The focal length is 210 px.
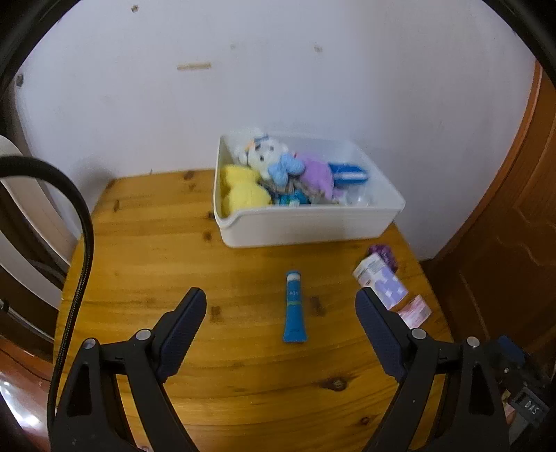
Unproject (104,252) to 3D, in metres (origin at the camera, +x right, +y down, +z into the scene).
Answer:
(-0.282, 0.032, 0.260)

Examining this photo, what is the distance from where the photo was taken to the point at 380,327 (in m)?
0.081

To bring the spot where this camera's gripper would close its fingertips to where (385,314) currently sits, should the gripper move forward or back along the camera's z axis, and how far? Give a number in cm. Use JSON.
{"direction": "back", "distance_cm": 4.7}

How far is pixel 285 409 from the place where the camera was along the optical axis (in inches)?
6.93

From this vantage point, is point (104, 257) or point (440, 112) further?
point (440, 112)

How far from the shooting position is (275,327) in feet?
0.805

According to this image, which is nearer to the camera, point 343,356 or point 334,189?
point 343,356

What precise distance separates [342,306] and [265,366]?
5.17 inches

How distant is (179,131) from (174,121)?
2.5cm

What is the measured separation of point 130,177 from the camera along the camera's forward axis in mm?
391

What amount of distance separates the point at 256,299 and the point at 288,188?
7.40 inches

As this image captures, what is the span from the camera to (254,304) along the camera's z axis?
26.1cm

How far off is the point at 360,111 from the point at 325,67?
0.419ft

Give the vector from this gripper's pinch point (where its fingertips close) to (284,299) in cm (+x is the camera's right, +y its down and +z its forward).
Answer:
(0.9, 5.3, 14.2)

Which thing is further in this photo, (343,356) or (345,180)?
(345,180)

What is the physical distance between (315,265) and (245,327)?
0.138 m

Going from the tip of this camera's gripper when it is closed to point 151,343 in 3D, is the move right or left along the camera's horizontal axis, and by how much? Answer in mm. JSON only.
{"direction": "left", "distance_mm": 50}

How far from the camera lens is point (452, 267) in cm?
92.4

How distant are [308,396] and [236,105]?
1.540 feet

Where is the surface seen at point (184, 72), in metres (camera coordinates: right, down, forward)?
(-0.168, -0.286, 0.272)

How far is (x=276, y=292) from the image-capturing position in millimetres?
277

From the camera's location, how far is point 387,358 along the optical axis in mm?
69

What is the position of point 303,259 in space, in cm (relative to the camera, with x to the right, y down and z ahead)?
(3.8, 3.9, 32.0)

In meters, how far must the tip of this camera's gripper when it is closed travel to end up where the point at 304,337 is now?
0.137

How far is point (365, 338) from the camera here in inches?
9.61
